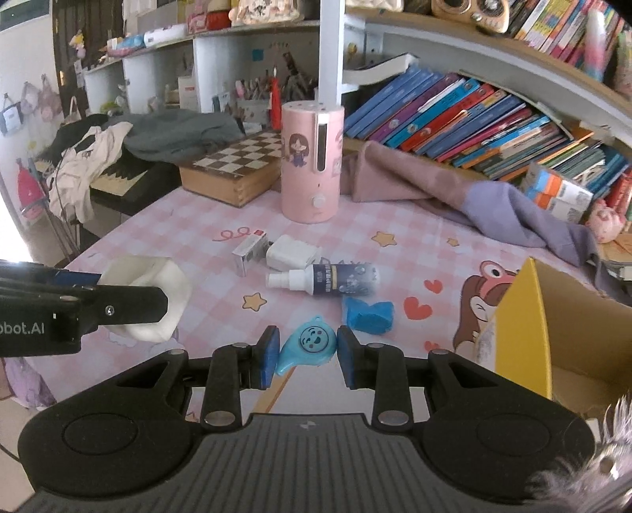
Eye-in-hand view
Checking: how far is the pink checked tablecloth at [130, 221] from my camera right now? Round it. If something is missing from the image, reply "N/A".
roughly 42cm
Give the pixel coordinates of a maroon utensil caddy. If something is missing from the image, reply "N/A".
N/A
